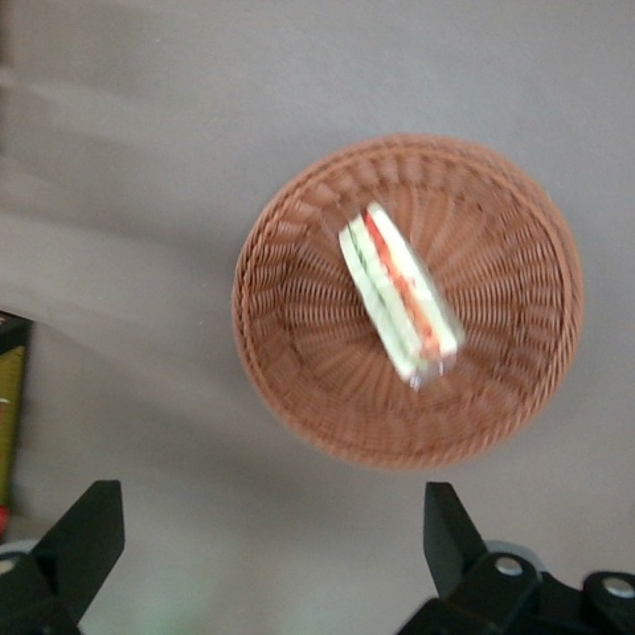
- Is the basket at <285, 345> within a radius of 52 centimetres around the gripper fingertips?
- Yes
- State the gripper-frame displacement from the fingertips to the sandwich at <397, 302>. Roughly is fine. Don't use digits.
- Eight centimetres right / three centimetres up / twenty-three centimetres forward
